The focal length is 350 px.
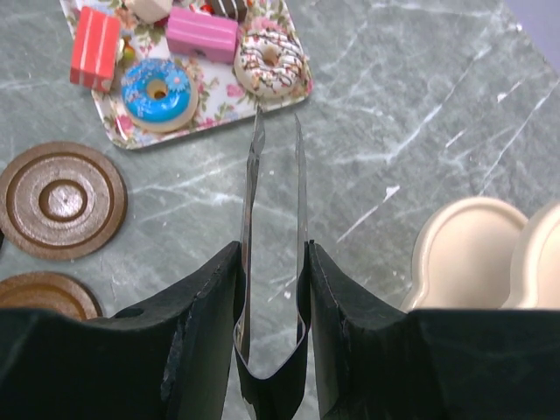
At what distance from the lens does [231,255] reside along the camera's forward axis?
4.92 inches

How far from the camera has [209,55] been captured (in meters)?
0.35

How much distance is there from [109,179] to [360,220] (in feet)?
0.84

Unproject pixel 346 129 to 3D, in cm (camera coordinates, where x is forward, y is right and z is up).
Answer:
(38.3, 6.6, 8.7)

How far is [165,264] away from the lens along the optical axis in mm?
336

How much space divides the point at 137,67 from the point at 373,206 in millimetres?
273

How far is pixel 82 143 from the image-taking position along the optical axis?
0.33 meters

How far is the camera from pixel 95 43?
1.004 ft

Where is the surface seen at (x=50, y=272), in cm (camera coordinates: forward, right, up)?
(31.1, -21.6, -5.9)

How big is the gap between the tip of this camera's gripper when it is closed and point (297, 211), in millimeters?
216

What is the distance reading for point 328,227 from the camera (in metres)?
0.37

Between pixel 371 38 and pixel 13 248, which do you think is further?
pixel 371 38

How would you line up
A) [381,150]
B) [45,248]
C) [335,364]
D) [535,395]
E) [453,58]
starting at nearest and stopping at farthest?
1. [535,395]
2. [335,364]
3. [45,248]
4. [381,150]
5. [453,58]

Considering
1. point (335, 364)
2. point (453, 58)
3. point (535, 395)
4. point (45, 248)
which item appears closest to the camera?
point (535, 395)

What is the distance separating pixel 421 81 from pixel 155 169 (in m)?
0.32

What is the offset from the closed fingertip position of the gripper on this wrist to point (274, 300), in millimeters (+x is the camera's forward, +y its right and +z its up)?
(203, -7, -76)

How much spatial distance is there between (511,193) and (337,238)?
22.9 cm

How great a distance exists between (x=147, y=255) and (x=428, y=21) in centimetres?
42.0

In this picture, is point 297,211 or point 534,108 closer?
point 297,211

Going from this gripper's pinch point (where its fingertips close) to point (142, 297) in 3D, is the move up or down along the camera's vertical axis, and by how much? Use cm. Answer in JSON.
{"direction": "down", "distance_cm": 6.7}

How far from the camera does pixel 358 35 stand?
1.299ft

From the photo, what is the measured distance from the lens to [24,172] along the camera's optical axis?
12.27 inches

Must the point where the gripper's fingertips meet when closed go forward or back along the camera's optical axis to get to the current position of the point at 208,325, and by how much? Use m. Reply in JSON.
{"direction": "back", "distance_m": 0.061}

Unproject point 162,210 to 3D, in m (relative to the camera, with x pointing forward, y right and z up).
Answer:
(0.340, -0.123, -0.002)

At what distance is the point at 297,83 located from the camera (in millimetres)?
353

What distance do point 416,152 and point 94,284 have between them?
14.41 inches

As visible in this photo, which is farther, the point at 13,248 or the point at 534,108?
the point at 534,108
